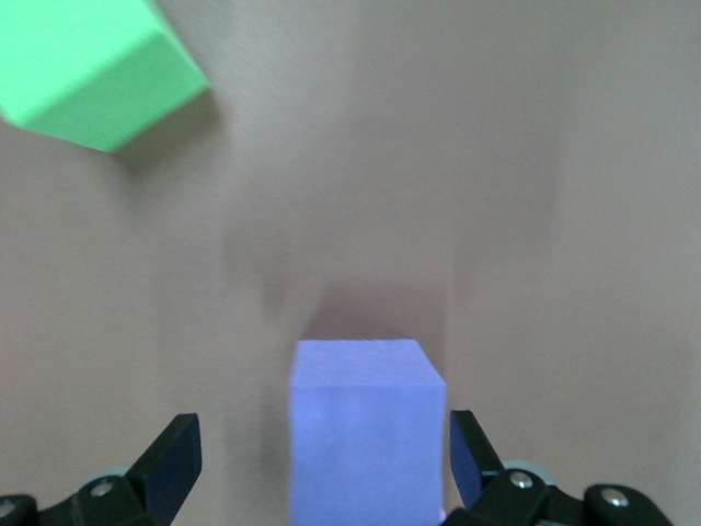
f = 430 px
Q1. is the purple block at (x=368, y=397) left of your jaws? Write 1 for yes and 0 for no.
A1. 0

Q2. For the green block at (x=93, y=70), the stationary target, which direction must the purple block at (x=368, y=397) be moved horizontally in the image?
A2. left

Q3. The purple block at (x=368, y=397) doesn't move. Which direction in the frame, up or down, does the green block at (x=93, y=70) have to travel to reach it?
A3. down

